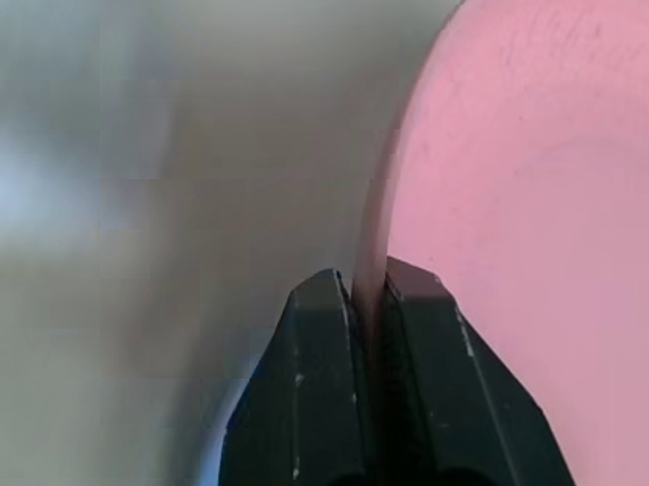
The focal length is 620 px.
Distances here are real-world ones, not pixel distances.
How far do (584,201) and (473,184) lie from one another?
0.044m

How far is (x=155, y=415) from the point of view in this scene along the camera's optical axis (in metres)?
0.161

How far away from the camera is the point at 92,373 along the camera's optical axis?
0.504 feet

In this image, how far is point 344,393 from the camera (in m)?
0.066

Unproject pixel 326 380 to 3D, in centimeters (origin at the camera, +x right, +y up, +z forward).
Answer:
(0.0, -1.5, 6.7)

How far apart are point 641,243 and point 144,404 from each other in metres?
0.142

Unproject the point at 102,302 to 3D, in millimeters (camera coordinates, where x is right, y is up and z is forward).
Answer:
(-58, -16, 157)

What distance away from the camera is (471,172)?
134mm

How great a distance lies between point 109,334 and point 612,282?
5.13 inches

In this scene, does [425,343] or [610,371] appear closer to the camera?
[425,343]

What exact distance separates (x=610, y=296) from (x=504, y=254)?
1.56 inches

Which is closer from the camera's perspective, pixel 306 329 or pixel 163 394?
pixel 306 329

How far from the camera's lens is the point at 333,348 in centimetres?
7.2

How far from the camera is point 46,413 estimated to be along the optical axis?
0.479 feet

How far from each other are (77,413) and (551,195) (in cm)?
13.0

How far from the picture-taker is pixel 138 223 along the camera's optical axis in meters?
0.166

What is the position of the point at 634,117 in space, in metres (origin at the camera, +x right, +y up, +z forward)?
(0.086, 0.035, 0.176)

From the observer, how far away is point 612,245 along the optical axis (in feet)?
0.537

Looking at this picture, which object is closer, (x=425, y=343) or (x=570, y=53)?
(x=425, y=343)

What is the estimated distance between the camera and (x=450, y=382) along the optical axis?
67 mm

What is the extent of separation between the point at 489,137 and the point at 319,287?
73 millimetres
